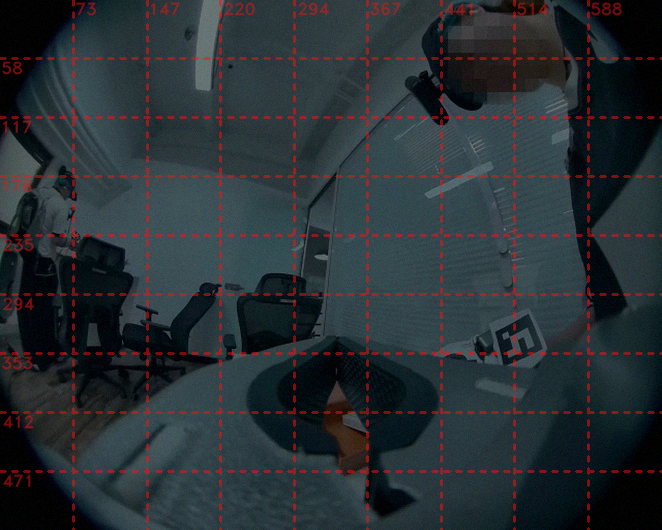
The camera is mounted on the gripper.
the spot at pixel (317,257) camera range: 2.13 metres.
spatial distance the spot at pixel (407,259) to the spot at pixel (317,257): 1.57 metres.
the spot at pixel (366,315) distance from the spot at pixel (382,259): 0.31 metres.
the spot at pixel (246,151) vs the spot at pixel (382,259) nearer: The spot at pixel (382,259).
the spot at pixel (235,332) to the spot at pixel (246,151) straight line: 2.70 metres.
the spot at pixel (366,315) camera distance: 0.81 metres.
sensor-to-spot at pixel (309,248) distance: 2.16 metres.
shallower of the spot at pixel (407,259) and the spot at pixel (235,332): The spot at pixel (407,259).
